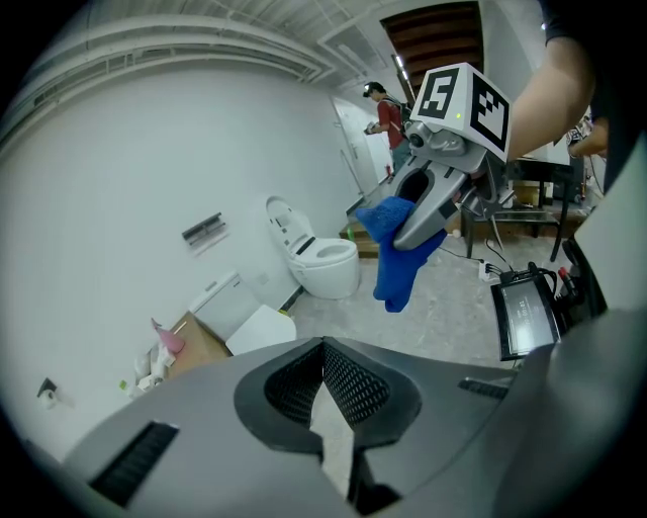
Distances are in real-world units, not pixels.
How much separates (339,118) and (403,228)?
11.028ft

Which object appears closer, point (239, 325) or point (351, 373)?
point (351, 373)

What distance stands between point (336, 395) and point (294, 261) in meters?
1.277

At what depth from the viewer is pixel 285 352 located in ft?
0.269

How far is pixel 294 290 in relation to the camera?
1607 millimetres

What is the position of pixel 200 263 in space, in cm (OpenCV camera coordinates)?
(-85.7, 2.2, 91.9)

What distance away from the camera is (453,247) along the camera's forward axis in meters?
1.359

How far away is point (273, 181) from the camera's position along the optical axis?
53.58 inches

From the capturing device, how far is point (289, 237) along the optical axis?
1.366 metres

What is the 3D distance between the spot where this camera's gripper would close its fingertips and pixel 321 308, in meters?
1.352

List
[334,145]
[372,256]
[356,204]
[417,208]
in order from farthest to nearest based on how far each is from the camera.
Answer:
1. [356,204]
2. [334,145]
3. [372,256]
4. [417,208]

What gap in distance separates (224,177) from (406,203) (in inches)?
53.38

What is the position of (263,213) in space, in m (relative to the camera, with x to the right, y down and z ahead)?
(-0.529, -0.419, 1.300)

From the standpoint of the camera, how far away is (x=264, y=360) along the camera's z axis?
6.8cm

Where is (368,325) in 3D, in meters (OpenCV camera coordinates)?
(0.350, 0.490, 1.083)

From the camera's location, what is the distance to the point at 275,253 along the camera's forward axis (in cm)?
141.1

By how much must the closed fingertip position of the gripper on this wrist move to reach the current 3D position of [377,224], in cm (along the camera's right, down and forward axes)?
(4.9, -9.1, 4.1)

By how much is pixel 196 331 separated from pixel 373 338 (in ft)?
3.589

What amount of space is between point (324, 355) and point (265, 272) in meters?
1.337

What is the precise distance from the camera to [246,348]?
740mm

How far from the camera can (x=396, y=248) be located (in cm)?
16.0

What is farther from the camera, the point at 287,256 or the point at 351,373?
the point at 287,256

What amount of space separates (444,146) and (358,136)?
3.833 m

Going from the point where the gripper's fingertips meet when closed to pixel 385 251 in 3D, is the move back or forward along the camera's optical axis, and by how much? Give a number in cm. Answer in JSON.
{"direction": "forward", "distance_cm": 5.4}

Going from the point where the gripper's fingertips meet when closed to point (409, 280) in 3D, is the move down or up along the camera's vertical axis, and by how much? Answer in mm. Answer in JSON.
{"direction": "up", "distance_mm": 28}

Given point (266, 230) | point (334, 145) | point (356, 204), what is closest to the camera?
point (266, 230)
